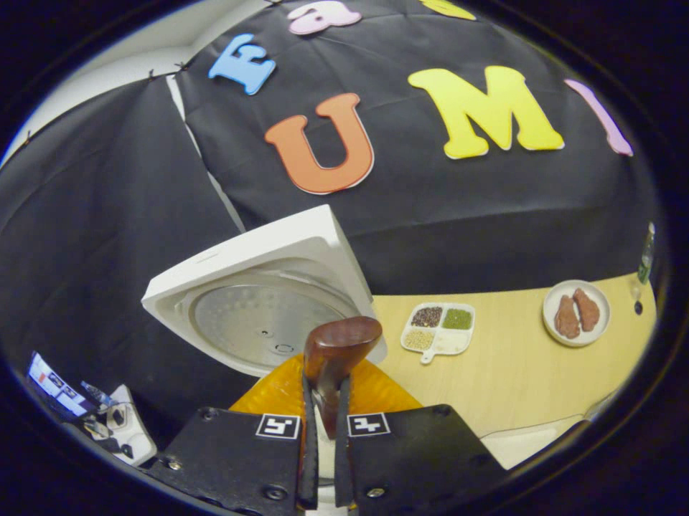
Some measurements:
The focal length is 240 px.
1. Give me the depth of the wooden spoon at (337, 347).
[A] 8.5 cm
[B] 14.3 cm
A
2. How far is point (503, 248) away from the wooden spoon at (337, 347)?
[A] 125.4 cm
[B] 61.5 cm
B
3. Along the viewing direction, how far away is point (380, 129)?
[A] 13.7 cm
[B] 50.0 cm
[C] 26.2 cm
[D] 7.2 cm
B
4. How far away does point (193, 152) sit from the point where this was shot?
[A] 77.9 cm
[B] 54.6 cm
B
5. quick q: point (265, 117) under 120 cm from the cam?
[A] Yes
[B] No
A
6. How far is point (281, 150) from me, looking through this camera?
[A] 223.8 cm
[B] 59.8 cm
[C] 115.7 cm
B
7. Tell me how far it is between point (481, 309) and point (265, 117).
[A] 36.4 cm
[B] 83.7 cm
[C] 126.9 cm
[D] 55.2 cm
B
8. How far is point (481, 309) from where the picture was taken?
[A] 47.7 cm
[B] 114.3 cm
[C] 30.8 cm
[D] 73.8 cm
A
